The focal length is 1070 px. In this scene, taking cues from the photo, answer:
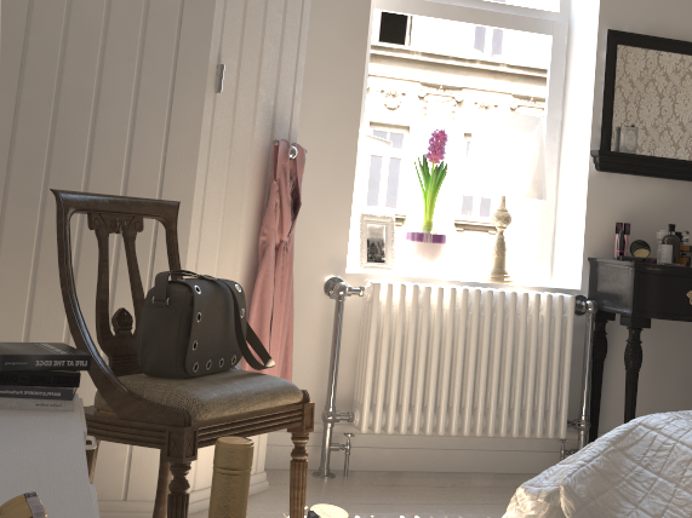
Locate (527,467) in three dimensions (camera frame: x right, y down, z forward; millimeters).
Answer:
(686, 776, 4154)

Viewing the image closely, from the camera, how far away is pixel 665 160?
13.7 ft

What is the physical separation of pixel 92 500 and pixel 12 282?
58.8 inches

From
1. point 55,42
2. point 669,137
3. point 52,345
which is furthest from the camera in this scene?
point 669,137

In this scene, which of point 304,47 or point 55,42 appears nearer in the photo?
point 55,42

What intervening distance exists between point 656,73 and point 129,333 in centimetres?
250

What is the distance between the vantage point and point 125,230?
9.20 feet

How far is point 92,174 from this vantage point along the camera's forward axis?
306cm

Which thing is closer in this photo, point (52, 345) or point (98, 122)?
point (52, 345)

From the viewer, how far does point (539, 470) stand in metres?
4.16

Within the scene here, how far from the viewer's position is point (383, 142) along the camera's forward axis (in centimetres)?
415

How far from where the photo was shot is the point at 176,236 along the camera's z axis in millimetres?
2950

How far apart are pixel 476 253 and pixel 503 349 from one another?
0.50m

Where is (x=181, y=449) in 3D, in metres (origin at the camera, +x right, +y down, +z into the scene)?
(-0.34, 0.39, 2.33)

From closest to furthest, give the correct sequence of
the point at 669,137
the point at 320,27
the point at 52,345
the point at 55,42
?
the point at 52,345, the point at 55,42, the point at 320,27, the point at 669,137

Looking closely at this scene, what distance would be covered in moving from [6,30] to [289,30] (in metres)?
0.91

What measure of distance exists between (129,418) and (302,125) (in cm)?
169

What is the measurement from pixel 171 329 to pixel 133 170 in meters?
0.74

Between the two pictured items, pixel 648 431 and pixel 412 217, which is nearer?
pixel 648 431

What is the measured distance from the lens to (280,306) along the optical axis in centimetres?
347

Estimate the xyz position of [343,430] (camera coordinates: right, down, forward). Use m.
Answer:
(-0.01, 0.60, 3.95)

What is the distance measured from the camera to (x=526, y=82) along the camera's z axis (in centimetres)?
436

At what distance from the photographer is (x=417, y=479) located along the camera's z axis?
3913mm
